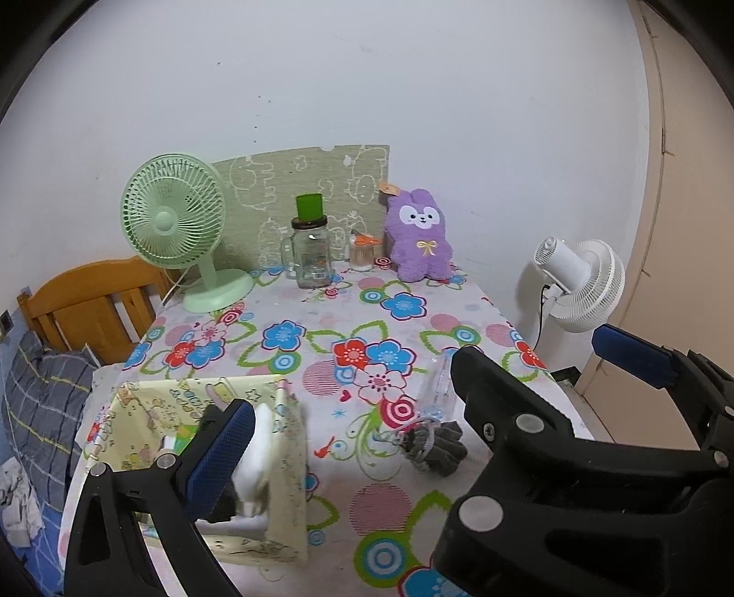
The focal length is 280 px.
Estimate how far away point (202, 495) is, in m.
0.065
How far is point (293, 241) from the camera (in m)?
0.522
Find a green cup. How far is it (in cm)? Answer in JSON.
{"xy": [309, 207], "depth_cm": 49.4}
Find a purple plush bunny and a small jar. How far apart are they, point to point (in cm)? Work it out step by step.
Purple plush bunny: pixel (420, 237), depth ≈ 56.7 cm
Small jar: pixel (363, 253), depth ≈ 61.4 cm
Offset in the image plane ≈ 12.3 cm
Depth offset = 61.4 - 56.7 = 4.7 cm
Distance = sqrt(offset in the image plane^2 + depth offset^2) = sqrt(12.3^2 + 4.7^2) = 13.2 cm
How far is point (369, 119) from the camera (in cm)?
51.7
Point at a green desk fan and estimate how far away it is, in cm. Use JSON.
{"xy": [175, 221], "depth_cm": 36.2}
